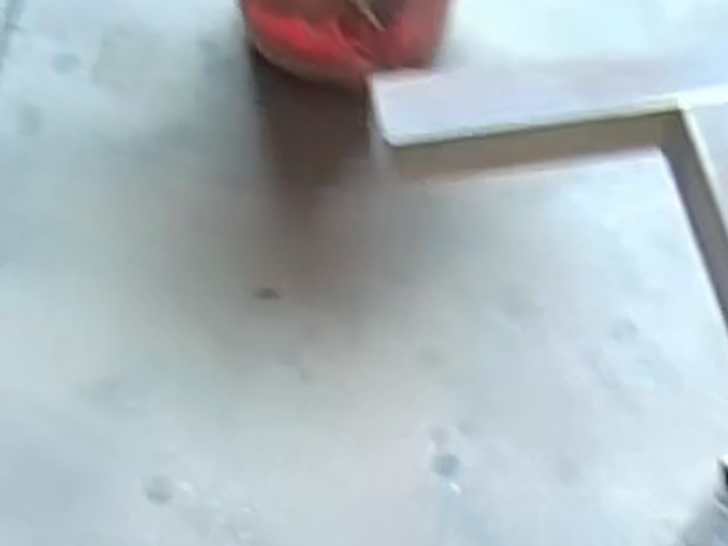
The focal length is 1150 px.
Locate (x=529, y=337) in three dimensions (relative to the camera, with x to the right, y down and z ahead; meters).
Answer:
(0.117, 0.046, 0.804)

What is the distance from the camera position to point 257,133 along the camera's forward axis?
2.928 feet

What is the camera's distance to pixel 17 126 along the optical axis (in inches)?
35.51

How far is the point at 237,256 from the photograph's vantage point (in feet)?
2.718

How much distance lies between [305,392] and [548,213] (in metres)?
0.231

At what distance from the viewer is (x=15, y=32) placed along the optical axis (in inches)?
37.72

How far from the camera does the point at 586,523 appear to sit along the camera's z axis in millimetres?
716

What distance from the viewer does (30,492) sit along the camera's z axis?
2.446 ft

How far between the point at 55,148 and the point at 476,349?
1.163 ft

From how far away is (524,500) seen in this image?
2.397 ft

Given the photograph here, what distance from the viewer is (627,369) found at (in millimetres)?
788

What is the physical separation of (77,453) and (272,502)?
0.133m

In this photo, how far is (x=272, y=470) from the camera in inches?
29.36

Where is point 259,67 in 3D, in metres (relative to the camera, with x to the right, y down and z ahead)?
(-0.081, -0.161, 0.929)

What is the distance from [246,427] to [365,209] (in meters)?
0.189

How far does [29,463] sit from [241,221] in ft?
0.735

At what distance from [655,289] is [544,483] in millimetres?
175

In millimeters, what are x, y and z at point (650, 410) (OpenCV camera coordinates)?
(195, 94, 769)
